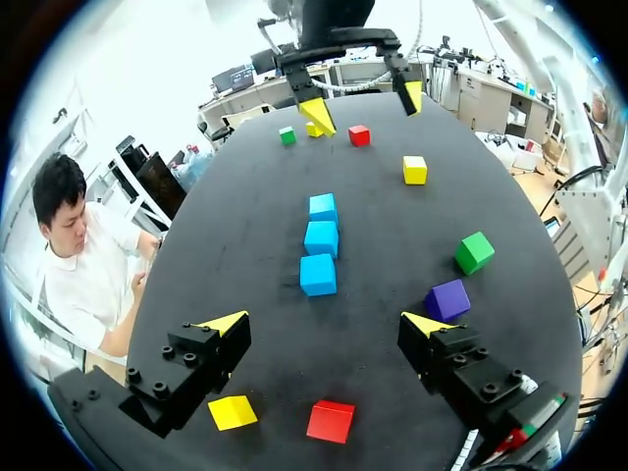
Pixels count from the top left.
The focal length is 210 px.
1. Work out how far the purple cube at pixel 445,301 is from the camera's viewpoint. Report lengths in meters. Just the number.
0.146
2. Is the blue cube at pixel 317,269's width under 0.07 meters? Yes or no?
Yes
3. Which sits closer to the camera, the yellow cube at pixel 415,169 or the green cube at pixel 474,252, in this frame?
green cube
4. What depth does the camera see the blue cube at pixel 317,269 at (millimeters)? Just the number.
191
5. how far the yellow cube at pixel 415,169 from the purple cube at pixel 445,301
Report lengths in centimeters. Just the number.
18.5
